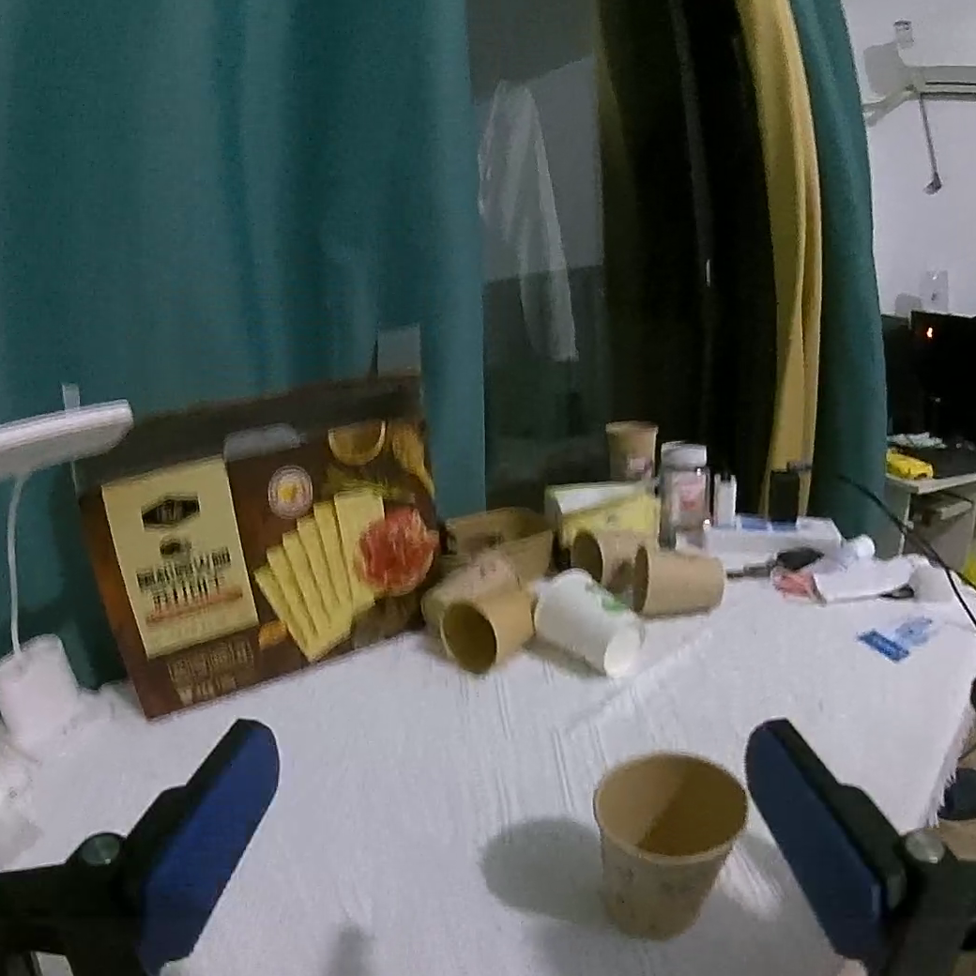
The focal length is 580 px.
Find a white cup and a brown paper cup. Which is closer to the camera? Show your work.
White cup: at (581, 616), depth ≈ 48.5 cm
Brown paper cup: at (669, 815), depth ≈ 27.8 cm
Compare the depths: 27.8 < 48.5
Closer to the camera: brown paper cup
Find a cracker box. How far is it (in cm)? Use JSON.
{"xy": [263, 540], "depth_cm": 46.3}
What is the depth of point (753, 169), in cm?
95.7
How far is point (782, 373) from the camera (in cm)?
100.9
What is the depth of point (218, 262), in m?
0.466
